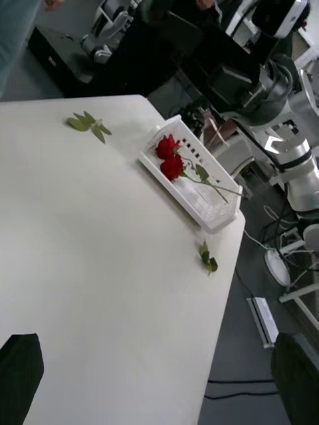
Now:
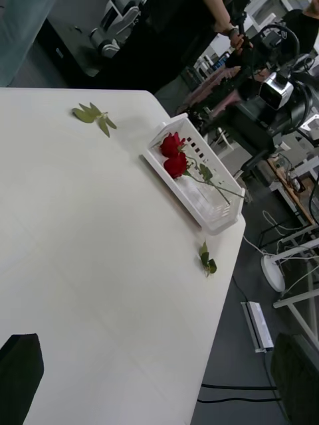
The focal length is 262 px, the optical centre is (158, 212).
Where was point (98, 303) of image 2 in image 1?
[101, 307]
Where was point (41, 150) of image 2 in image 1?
[38, 161]
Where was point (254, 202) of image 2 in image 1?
[255, 197]
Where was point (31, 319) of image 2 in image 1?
[37, 326]
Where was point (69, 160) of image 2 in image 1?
[66, 169]
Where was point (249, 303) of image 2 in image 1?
[255, 298]
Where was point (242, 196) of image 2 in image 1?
[240, 194]
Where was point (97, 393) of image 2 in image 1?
[104, 394]
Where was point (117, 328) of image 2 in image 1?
[122, 330]
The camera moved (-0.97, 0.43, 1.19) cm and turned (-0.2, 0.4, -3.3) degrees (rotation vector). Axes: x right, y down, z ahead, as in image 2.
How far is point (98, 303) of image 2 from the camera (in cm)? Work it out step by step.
Match in image 1: (101, 307)
Lens distortion: small
With the camera's turn undone = (101, 307) rotated by (0.2, -0.4, 3.3) degrees = (94, 303)
Disparity in x = 94 − 98 = -4 px, too small to triangulate
Estimated depth ≈ 44.2 cm
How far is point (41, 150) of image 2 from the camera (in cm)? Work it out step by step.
Match in image 1: (38, 161)
Lens distortion: small
With the camera's turn undone = (38, 161) rotated by (0.2, -0.4, 3.3) degrees = (39, 153)
Disparity in y = 153 − 150 = 3 px, too small to triangulate
Estimated depth ≈ 52.2 cm
